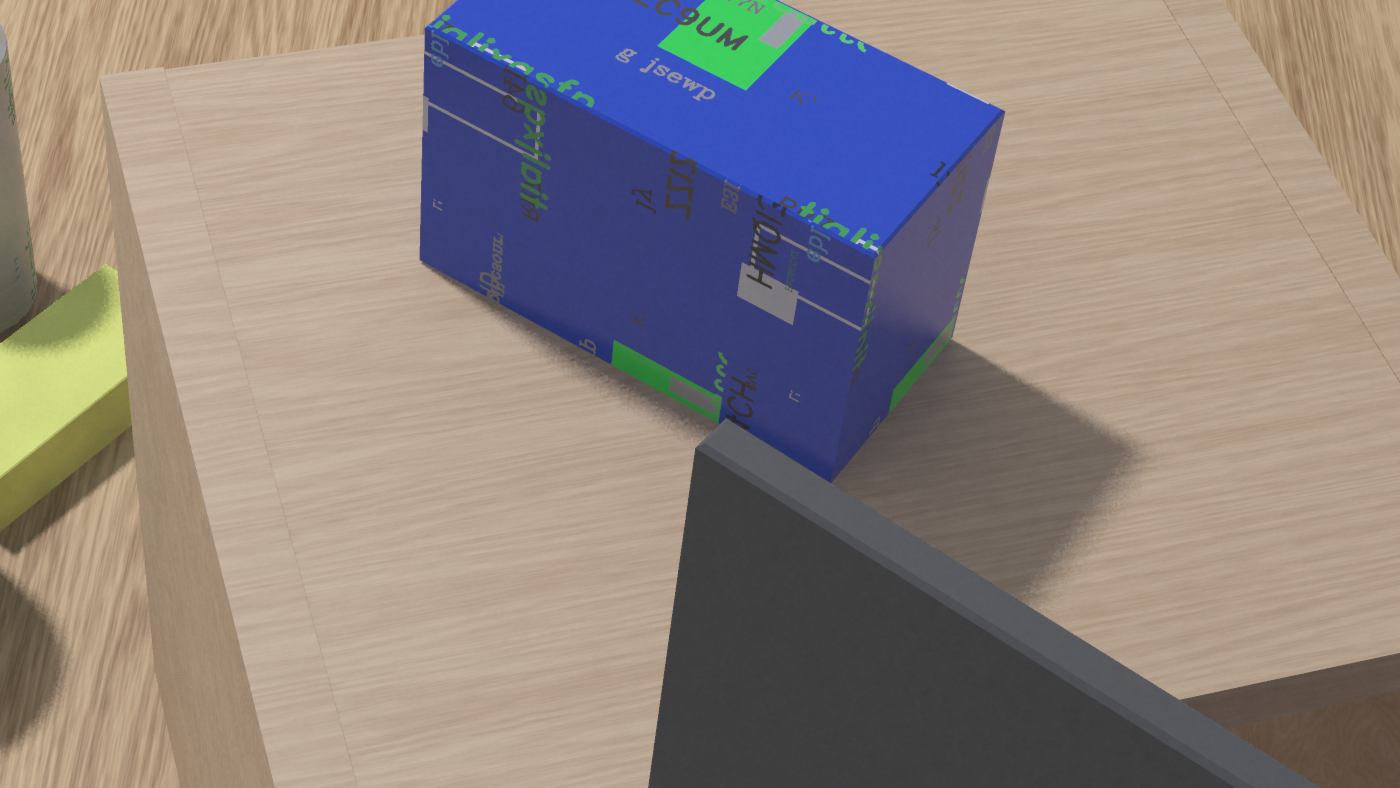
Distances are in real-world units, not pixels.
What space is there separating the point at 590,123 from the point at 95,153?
0.533 meters

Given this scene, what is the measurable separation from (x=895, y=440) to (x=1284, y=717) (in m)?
0.198

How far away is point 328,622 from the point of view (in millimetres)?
651

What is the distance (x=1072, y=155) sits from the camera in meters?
0.782

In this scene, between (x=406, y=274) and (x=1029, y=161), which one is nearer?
(x=406, y=274)

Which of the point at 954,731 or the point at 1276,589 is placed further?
the point at 1276,589

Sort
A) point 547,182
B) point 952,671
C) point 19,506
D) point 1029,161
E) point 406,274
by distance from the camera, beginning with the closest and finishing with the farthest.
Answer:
point 952,671, point 547,182, point 406,274, point 1029,161, point 19,506

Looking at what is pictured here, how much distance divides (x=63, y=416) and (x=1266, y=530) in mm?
489

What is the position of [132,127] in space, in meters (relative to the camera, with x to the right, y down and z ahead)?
(-0.154, -0.072, 0.754)

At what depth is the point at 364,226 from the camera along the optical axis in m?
0.738

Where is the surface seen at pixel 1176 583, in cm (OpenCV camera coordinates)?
(11.7, 4.7, 68.2)

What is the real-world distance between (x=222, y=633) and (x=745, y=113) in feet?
0.594

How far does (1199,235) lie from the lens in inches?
30.12

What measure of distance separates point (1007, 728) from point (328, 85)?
410mm

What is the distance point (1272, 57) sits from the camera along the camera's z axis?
4.101ft

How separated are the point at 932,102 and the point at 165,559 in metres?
0.296

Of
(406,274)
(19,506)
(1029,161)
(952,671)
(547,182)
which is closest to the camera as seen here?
(952,671)

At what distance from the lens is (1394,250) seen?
1173 mm

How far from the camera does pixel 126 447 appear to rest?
3.410 ft

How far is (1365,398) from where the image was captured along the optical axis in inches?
28.72

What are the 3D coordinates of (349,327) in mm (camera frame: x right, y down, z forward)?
(-90, -17, 713)

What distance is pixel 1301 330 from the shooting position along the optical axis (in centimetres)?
74.4
